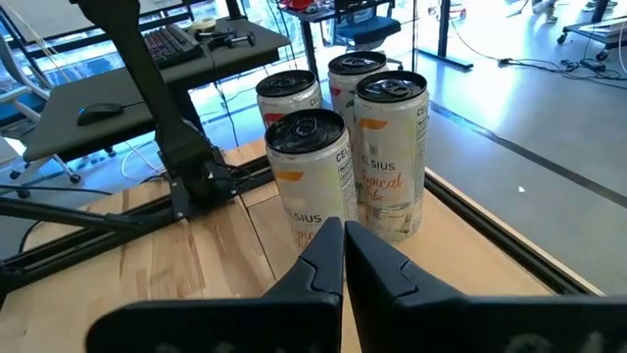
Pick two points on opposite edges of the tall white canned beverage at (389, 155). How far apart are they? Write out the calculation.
Actual span ≈ 5.0 cm
Opposite edges: (361, 155), (423, 155)
Span in the image = 423 − 361 = 62 px
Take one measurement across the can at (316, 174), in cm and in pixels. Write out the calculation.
Actual span ≈ 5.2 cm
Opposite edges: (278, 187), (352, 164)
Span in the image = √((352 − 278)² + (187 − 164)²) = 77 px
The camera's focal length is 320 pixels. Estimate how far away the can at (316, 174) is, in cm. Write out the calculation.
Distance = focal length × actual span ÷ span in the image = 320 × 5.2 ÷ 77 = 21.6 cm
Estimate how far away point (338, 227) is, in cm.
9.7
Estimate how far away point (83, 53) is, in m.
2.622
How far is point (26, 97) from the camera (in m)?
2.237
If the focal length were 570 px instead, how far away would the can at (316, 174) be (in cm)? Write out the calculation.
Distance = focal length × actual span ÷ span in the image = 570 × 5.2 ÷ 77 = 38.5 cm
